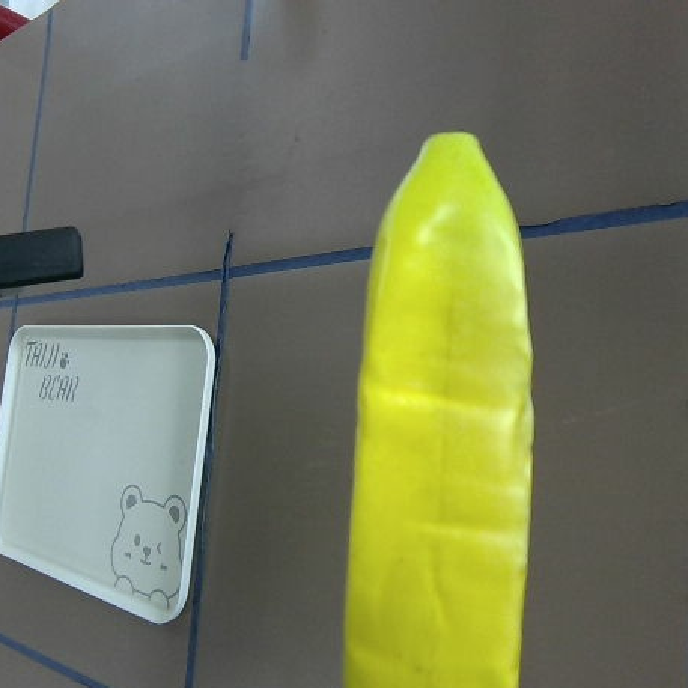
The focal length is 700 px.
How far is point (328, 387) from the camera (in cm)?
53.9
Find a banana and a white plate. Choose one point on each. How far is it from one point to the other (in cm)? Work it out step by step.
Banana: pixel (443, 440), depth ≈ 10.1 cm
White plate: pixel (103, 425), depth ≈ 72.1 cm
Difference across the image ≈ 28.1 cm
Depth difference = 72.1 − 10.1 = 62.0 cm
Distance = √(difference across the image² + depth difference²) = √(28.1² + 62.0²) = 68.1 cm
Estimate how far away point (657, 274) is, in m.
0.396
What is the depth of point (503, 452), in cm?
10.2
